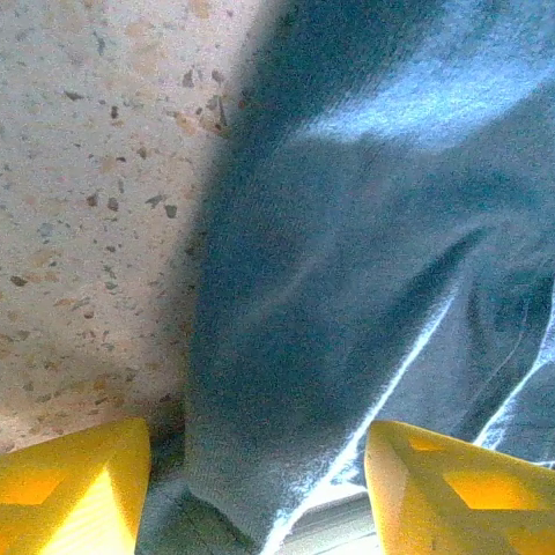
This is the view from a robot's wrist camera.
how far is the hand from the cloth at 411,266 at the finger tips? About 2.1 inches
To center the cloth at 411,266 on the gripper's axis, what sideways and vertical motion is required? Right: 1.4 inches, up: 1.0 inches
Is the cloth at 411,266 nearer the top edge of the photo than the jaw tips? Yes
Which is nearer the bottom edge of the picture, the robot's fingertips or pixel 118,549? Pixel 118,549
